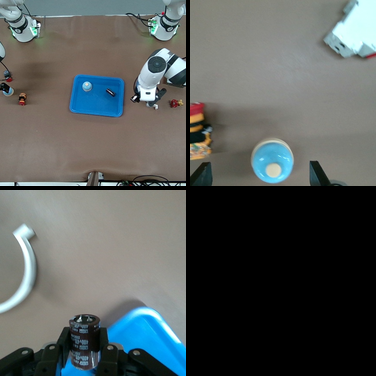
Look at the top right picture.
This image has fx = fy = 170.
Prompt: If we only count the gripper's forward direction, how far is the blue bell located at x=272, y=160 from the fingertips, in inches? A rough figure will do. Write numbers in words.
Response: two inches

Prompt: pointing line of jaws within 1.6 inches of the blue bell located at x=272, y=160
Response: yes

